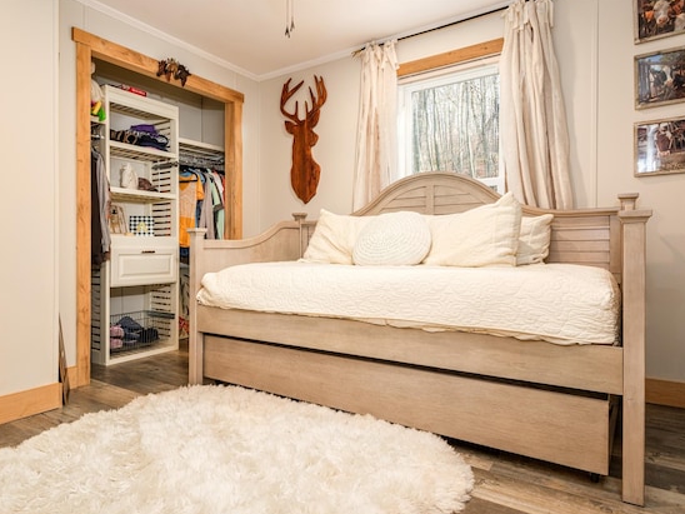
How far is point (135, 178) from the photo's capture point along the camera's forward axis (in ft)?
10.2

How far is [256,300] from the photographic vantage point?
6.64ft

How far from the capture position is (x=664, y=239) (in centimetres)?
225

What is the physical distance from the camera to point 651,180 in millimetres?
2276

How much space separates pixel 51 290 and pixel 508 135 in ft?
8.30

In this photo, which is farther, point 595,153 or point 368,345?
point 595,153

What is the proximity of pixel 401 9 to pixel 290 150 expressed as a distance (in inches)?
53.0

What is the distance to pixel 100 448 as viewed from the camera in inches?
57.4

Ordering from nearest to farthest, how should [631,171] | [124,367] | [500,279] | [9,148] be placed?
1. [500,279]
2. [9,148]
3. [631,171]
4. [124,367]

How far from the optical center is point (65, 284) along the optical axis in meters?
2.39

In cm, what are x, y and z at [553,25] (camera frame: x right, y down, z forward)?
(116, -128, 250)

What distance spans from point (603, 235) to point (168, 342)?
294 cm

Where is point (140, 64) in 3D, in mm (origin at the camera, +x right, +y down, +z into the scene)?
(-1331, -1267, 2822)

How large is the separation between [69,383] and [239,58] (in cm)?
257

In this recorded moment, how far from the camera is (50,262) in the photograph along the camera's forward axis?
1977mm

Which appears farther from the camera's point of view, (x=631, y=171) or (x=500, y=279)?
(x=631, y=171)

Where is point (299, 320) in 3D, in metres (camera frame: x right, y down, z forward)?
(-0.19, 0.28, 1.92)

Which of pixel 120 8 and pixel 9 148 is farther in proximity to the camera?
pixel 120 8

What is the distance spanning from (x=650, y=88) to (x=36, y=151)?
296 cm

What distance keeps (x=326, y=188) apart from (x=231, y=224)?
34.0 inches

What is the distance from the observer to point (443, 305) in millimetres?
1572

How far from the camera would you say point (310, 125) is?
347cm

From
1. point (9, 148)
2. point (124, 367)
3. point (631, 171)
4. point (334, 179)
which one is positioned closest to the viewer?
point (9, 148)
